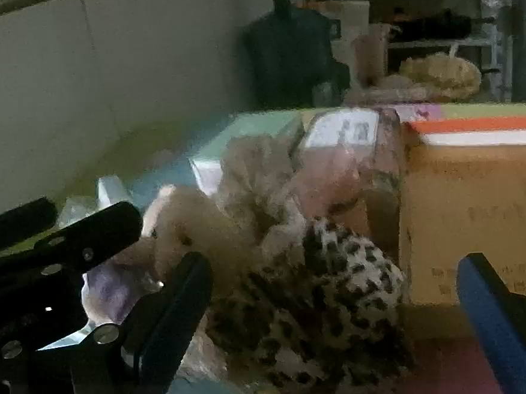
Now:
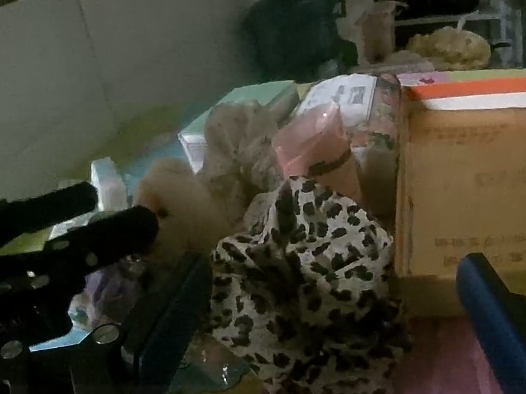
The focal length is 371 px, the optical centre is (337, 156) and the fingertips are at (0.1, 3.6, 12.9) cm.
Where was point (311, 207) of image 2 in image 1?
[333, 245]
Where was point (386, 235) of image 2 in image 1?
[398, 271]
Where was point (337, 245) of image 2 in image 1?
[356, 280]
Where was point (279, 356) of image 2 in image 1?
[302, 374]
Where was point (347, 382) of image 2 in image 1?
out of view
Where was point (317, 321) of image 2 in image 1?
[339, 345]
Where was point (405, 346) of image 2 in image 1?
[410, 366]
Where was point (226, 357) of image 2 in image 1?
[242, 373]
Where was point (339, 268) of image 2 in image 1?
[359, 299]
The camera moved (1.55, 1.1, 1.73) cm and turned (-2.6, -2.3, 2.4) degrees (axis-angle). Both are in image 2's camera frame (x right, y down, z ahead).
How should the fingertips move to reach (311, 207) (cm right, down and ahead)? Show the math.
Same point in image 1: (333, 245)
Lens distortion: small
Corrected for the turn = (333, 245) rotated by (2.6, 2.3, -2.4) degrees = (351, 227)
Parallax in x = 351 − 311 = 40 px
Pixels from centre = 351 − 337 = 14 px
Depth = (focal length × move right − pixels from centre × move ahead) ÷ parallax = (371 × 1.55 − 14 × 1.73) ÷ 40 = (575.05 − 24.22) ÷ 40 = 550.83 ÷ 40 = 13.8 cm
Right of the camera = (x − centre x) × depth ÷ focal length = (311 − 337) × 13.8 ÷ 371 = -1.0 cm
Down from the camera = (y − centre y) × depth ÷ focal length = (207 − 156) × 13.8 ÷ 371 = 1.9 cm
From the fingertips = (right, down, depth) − fingertips = (-1.0, 1.9, 13.8) − (0.1, 3.6, 12.9) = (-1.1, -1.7, 0.9) cm
Would the fingertips close on that exact spot? maybe
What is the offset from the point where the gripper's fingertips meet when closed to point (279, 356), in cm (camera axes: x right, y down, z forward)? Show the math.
Same point in image 1: (302, 374)
Lens distortion: too large to triangulate
Estimated depth ≈ 11.9 cm
Right of the camera ≈ -2.1 cm
Down from the camera ≈ 7.3 cm
From the fingertips = (right, down, depth) − fingertips = (-2.1, 7.3, 11.9) − (0.1, 3.6, 12.9) = (-2.2, 3.7, -1.0) cm
Would the fingertips close on that exact spot? no
